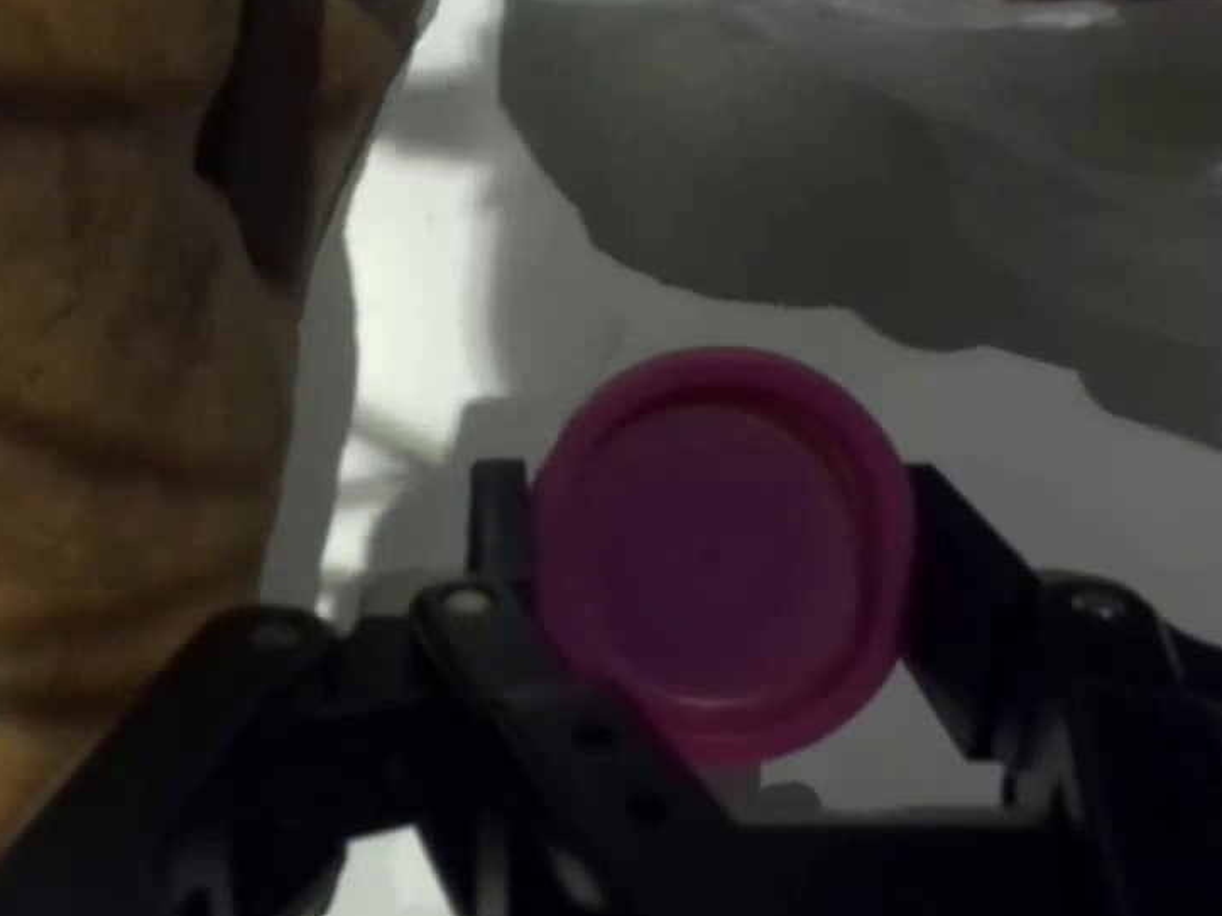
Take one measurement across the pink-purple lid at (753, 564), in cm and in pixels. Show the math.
True size ≈ 4.9 cm
Edges: (577, 413), (886, 678)
Apparent size = sqrt((886 - 577)^2 + (678 - 413)^2) = 407 px
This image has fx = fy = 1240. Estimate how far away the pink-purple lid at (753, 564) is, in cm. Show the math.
Distance = focal length * true size / apparent size = 1240 * 4.9 / 407 = 14.9 cm
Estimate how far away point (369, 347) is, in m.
0.234
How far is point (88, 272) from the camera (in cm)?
14.5
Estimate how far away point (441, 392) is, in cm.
23.5
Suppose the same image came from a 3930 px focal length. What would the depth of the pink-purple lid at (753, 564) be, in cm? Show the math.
Distance = focal length * true size / apparent size = 3930 * 4.9 / 407 = 47.3 cm
